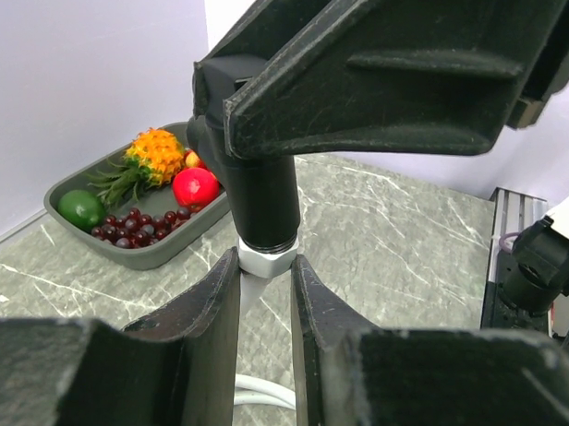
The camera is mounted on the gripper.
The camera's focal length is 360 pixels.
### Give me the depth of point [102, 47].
64.1 centimetres

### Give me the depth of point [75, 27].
58.7 centimetres

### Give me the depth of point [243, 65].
9.8 centimetres

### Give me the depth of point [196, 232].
59.1 centimetres

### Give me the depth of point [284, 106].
9.0 centimetres

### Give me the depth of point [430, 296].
53.9 centimetres

